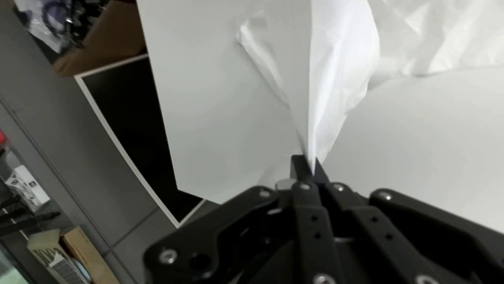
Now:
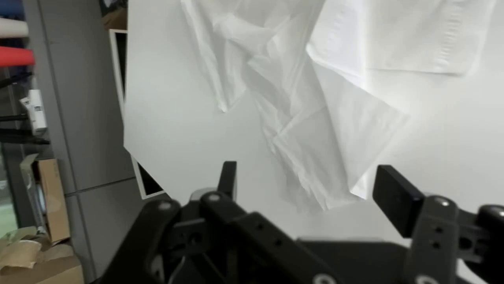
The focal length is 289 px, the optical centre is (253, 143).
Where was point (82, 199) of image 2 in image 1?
[117, 253]
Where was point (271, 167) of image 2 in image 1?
[387, 159]
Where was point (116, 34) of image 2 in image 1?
[83, 78]
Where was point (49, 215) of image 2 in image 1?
[96, 282]
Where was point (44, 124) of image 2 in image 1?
[47, 197]
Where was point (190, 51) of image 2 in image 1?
[261, 84]
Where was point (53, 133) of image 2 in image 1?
[61, 202]
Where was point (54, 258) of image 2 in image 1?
out of view
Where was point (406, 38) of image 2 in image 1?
out of view
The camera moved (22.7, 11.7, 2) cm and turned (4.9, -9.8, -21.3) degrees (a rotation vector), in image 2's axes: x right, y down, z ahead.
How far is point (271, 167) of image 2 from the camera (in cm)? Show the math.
Same point in image 1: (387, 159)
Lens distortion: small
Corrected for the turn = (387, 159) rotated by (-4.9, 9.8, 21.3) degrees = (432, 250)
Shift in x = 432 - 271 = 161 px
Pixels from centre = 432 - 253 = 179 px
Depth = (focal length * move right - pixels from centre * move ahead) / shift = (289 * 22.7 - 179 * 2) / 161 = (6560.3 - 358) / 161 = 6202.3 / 161 = 38.5 cm
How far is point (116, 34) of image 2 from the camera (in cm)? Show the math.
Same point in image 1: (83, 78)
Lens distortion: small
Corrected for the turn = (83, 78) rotated by (-4.9, 9.8, 21.3) degrees = (173, 64)
Shift in x = 173 - 116 = 57 px
Pixels from centre = 173 - 253 = -80 px
Depth = (focal length * move right - pixels from centre * move ahead) / shift = (289 * 22.7 - (-80) * 2) / 57 = (6560.3 - (-160)) / 57 = 6720.3 / 57 = 117.9 cm
